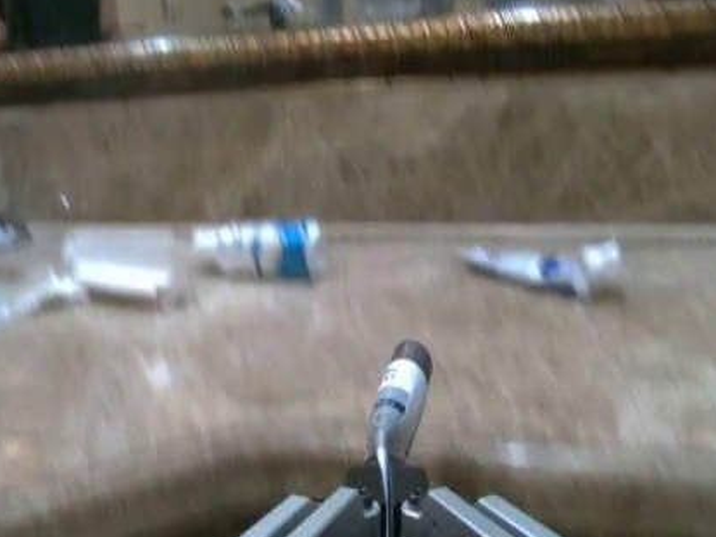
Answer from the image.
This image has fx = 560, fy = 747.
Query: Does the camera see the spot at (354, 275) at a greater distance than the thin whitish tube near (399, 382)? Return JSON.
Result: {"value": true}
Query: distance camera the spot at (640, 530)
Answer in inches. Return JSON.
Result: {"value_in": 12.3}
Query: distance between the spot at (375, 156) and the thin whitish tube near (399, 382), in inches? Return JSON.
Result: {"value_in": 17.6}
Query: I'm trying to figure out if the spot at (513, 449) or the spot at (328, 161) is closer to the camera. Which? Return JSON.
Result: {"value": "spot at (513, 449)"}
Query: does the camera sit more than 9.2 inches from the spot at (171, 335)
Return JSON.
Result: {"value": true}
